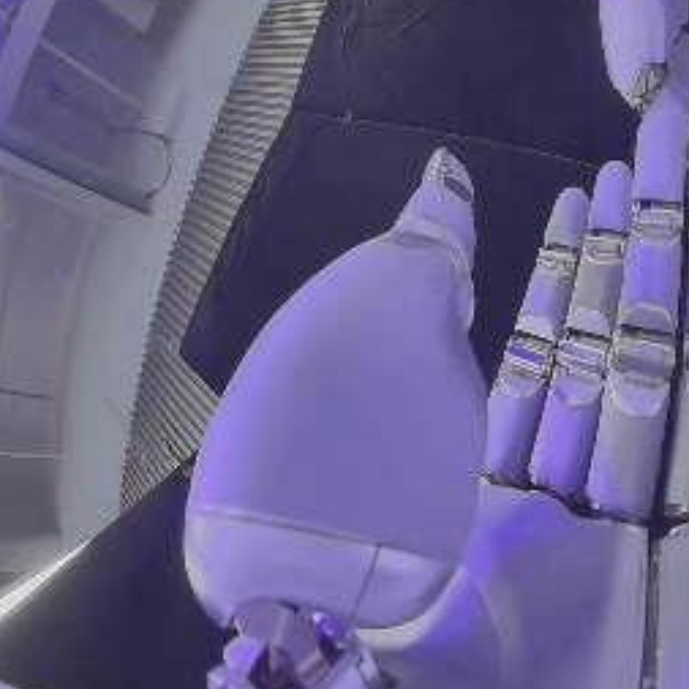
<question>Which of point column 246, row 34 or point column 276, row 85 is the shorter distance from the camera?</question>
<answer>Point column 276, row 85</answer>
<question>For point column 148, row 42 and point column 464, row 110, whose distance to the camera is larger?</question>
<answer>Point column 148, row 42</answer>
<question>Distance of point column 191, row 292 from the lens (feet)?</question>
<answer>About 4.6 ft</answer>
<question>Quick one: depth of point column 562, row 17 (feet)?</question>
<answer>About 2.0 ft</answer>
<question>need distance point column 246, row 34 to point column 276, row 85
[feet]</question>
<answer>About 1.5 ft</answer>
